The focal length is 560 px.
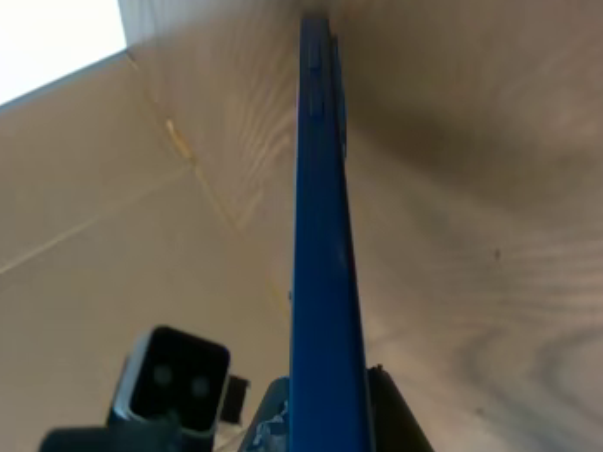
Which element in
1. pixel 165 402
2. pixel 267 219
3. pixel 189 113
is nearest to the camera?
pixel 165 402

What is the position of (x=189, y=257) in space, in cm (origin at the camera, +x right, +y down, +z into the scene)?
(-16.9, 4.7, 86.2)

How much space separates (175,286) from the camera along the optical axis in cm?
84.8

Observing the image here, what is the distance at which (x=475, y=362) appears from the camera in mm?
370

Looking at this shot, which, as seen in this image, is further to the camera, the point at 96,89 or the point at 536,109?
the point at 96,89

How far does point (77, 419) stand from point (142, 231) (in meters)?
0.28

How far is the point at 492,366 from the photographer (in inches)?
13.78

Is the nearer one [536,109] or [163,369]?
[536,109]

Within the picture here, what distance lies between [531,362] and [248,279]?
1.998 feet

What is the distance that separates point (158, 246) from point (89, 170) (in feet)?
0.50

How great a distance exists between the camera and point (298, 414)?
2.51 inches

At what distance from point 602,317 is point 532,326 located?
0.05 metres

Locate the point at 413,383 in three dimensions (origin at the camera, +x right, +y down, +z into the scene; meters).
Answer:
(0.102, 0.143, 0.510)

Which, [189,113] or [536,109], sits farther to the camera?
[189,113]

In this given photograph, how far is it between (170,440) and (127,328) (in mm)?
710

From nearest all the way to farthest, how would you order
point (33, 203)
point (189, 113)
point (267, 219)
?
point (267, 219), point (189, 113), point (33, 203)

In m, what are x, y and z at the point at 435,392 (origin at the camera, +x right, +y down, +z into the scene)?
(0.112, 0.139, 0.467)

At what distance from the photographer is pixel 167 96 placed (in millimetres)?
801

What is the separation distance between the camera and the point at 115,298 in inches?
32.33

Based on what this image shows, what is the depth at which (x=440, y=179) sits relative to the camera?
288mm

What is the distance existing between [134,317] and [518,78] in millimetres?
723

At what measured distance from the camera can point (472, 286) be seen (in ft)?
1.04

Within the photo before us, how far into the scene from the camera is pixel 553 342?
27.5 cm
